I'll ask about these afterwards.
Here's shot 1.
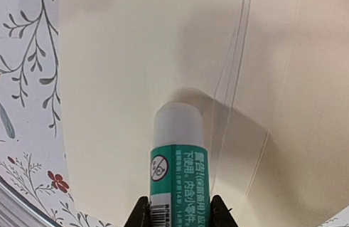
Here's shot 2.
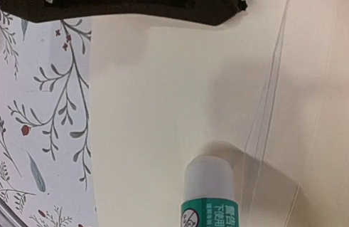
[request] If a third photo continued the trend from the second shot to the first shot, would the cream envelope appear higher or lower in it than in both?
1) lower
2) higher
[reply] 2
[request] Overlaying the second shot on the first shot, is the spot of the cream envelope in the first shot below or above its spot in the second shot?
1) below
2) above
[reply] 2
